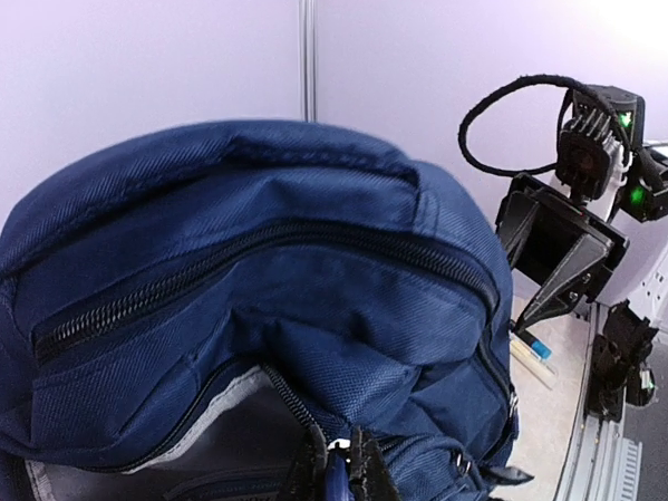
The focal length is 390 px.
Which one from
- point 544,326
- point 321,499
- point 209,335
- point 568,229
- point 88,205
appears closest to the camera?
point 321,499

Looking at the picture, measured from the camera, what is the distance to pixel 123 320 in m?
0.093

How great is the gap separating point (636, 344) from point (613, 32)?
20.37 inches

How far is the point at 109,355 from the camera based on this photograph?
0.302ft

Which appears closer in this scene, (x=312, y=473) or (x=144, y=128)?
(x=312, y=473)

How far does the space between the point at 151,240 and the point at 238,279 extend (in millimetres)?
30

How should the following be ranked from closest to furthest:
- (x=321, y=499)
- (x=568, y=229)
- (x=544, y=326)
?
1. (x=321, y=499)
2. (x=568, y=229)
3. (x=544, y=326)

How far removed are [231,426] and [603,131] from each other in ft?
0.755

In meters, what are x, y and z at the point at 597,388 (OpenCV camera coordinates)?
(0.435, 0.227, 0.522)

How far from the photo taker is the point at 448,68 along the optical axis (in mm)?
692

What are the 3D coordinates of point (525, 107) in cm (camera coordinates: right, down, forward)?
(35.7, -26.5, 64.1)

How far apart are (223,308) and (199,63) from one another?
0.638 meters

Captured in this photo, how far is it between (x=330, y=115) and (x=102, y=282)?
0.870 meters

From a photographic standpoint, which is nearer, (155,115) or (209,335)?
(209,335)

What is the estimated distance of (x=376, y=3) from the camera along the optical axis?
70.2cm

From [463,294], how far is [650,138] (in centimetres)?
69.3

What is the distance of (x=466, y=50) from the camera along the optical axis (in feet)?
2.144

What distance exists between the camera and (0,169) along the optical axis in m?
0.388

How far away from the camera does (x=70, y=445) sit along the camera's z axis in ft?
0.305

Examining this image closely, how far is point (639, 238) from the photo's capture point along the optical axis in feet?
2.036

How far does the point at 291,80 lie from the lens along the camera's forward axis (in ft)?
2.715

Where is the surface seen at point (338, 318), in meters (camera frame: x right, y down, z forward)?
(0.001, 0.021, 0.123)
